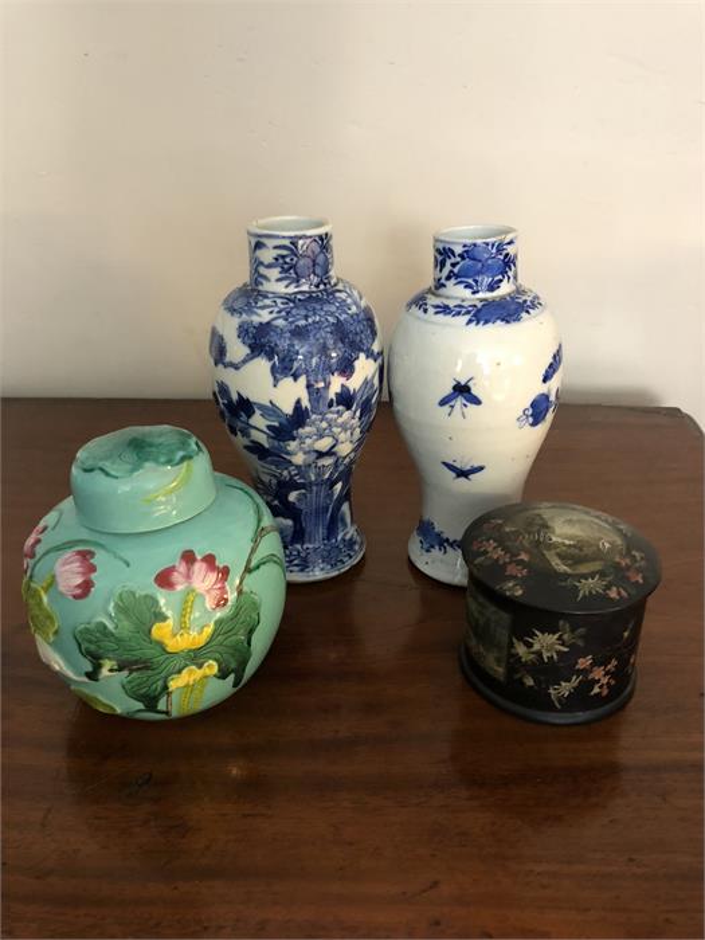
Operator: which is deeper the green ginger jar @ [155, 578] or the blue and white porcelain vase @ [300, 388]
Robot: the blue and white porcelain vase
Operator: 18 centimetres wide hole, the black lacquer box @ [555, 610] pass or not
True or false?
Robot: true
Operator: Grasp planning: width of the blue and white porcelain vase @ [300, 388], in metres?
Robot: 0.097 metres
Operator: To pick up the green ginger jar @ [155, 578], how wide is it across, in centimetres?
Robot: 13.2 centimetres
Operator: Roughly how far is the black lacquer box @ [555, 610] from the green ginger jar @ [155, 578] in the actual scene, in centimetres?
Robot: 20.2 centimetres
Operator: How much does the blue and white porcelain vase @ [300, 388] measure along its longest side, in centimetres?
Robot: 21.5 centimetres
